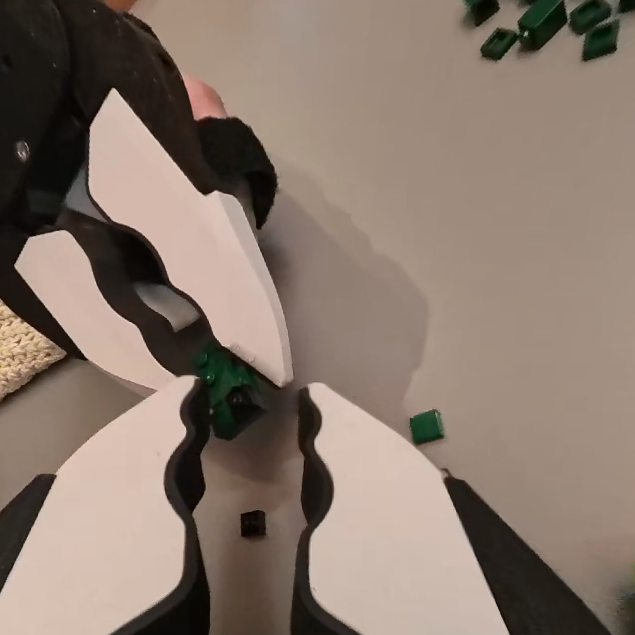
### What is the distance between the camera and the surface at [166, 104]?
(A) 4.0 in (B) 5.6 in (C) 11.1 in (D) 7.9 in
B

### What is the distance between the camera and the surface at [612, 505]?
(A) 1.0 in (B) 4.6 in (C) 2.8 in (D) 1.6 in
B

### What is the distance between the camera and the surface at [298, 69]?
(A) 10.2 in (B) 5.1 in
A

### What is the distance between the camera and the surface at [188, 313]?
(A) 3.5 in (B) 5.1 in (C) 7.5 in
C

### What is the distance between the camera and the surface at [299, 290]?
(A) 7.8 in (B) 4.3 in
A

